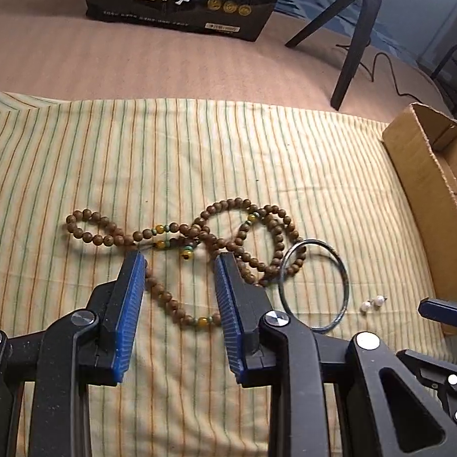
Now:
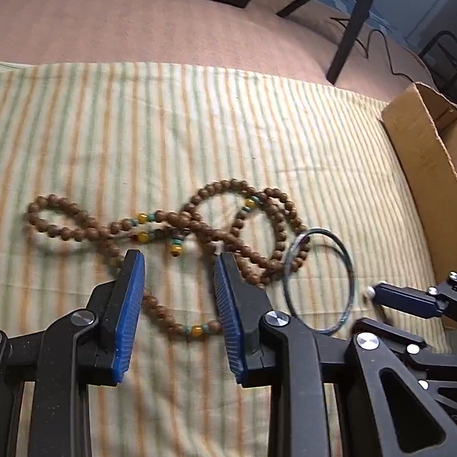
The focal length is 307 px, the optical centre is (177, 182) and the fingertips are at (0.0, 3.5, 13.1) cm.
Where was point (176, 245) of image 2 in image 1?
[187, 250]
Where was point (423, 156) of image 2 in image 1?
[419, 173]
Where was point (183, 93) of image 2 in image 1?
[197, 125]
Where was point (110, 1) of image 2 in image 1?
[132, 41]
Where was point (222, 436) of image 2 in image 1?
[223, 417]
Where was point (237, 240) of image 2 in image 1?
[239, 248]
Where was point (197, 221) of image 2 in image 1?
[205, 231]
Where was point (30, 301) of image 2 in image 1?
[66, 294]
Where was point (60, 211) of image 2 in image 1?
[93, 223]
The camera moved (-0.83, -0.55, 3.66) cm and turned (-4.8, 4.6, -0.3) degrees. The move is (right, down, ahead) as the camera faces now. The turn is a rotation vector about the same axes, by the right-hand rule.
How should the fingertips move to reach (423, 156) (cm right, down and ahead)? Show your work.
Match in image 1: (419, 173)
Lens distortion: too large to triangulate
Depth ≈ 22.7 cm
Right of the camera ≈ 24.0 cm
Down from the camera ≈ -2.6 cm
From the fingertips = (right, down, depth) - fingertips = (24.0, -2.6, 22.7) - (0.0, 3.5, 13.1) = (24.0, -6.1, 9.6) cm
If I closed now, would that point be between the fingertips? no
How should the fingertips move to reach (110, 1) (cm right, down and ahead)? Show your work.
Match in image 1: (132, 41)
Lens distortion: too large to triangulate
Depth ≈ 26.5 cm
Right of the camera ≈ -6.7 cm
Down from the camera ≈ -18.2 cm
From the fingertips = (right, down, depth) - fingertips = (-6.7, -18.2, 26.5) - (0.0, 3.5, 13.1) = (-6.7, -21.7, 13.4) cm
If I closed now, would that point be between the fingertips? no
